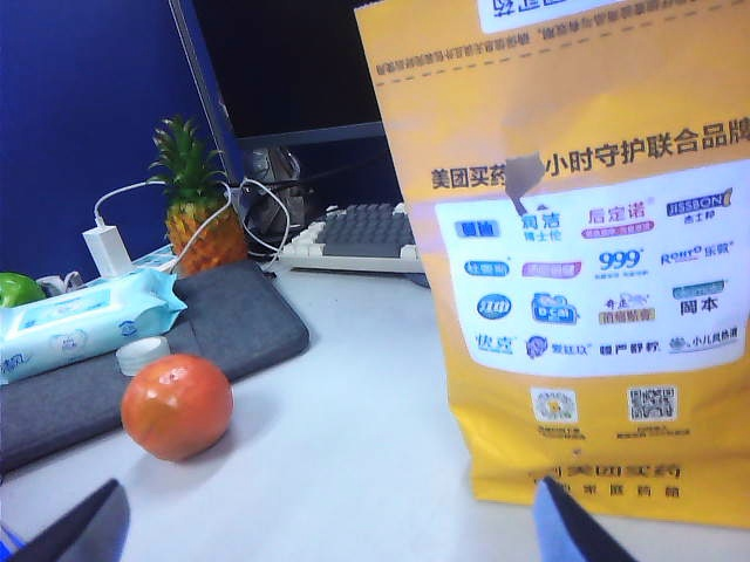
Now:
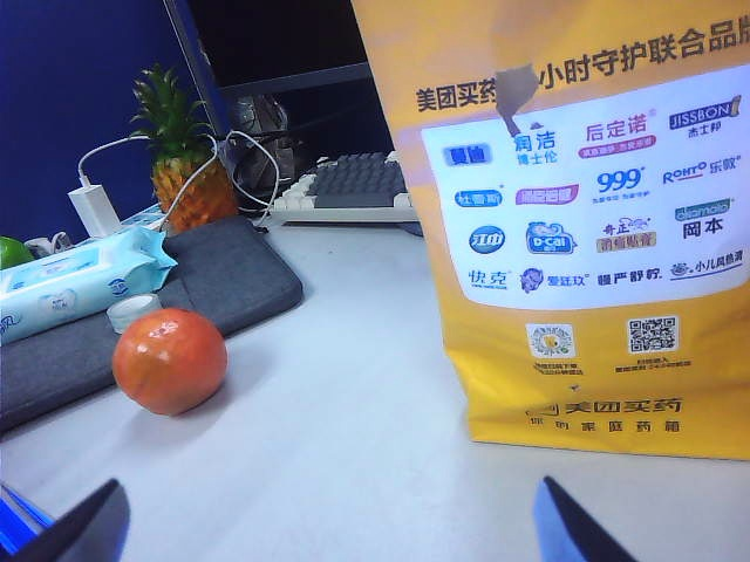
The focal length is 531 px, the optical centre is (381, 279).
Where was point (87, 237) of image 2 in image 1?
[97, 276]
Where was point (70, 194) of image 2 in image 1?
[85, 234]
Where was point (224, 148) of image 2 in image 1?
[237, 194]
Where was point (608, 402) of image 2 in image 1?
[610, 466]
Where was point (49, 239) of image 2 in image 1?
[62, 277]
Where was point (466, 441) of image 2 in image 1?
[470, 500]
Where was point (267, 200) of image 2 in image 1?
[277, 246]
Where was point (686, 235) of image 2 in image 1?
[683, 312]
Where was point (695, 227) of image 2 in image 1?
[692, 305]
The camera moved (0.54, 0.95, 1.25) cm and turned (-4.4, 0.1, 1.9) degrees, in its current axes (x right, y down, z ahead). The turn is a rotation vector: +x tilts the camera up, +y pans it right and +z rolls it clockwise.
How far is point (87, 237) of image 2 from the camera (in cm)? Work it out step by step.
Match in image 1: (97, 276)
Lens distortion: small
Without the rotation = (97, 276) rotated by (4.4, -0.1, -1.9) degrees = (94, 245)
Parallax in y = 245 - 237 = 8 px, too small to triangulate
Depth ~ 79.0 cm
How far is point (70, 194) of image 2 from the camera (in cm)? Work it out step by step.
Match in image 1: (85, 234)
Lens distortion: small
Without the rotation = (85, 234) rotated by (4.4, -0.1, -1.9) degrees = (79, 203)
Parallax in x = 79 - 70 = 9 px, too small to triangulate
Depth ~ 74.2 cm
